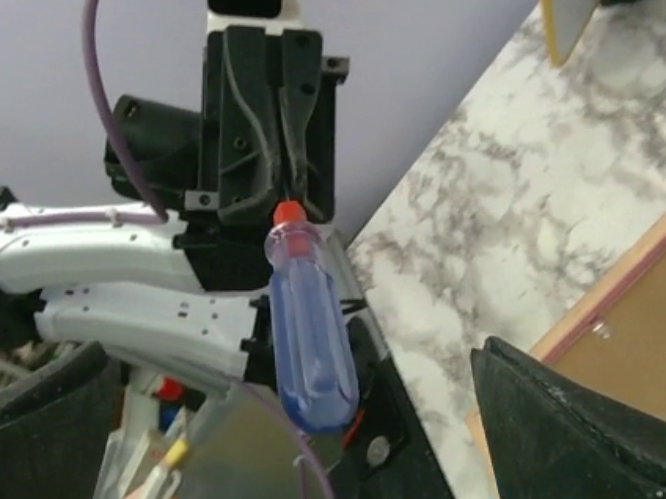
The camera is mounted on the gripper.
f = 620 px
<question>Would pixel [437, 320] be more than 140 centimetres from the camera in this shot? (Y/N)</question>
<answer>N.</answer>
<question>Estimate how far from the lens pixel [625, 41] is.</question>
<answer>The image puts pixel [625, 41] at a depth of 57.3 centimetres.</answer>
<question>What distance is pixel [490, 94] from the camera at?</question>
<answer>Pixel [490, 94] has a depth from the camera of 72.3 centimetres.</answer>
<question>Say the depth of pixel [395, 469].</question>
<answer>In this image, the depth of pixel [395, 469] is roughly 55.6 centimetres.</answer>
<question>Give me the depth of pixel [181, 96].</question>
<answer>Pixel [181, 96] appears at a camera distance of 75.0 centimetres.</answer>
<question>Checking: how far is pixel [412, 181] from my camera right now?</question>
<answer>The image puts pixel [412, 181] at a depth of 78.1 centimetres.</answer>
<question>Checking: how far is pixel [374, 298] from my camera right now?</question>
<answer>The camera's distance to pixel [374, 298] comes out to 72.3 centimetres.</answer>
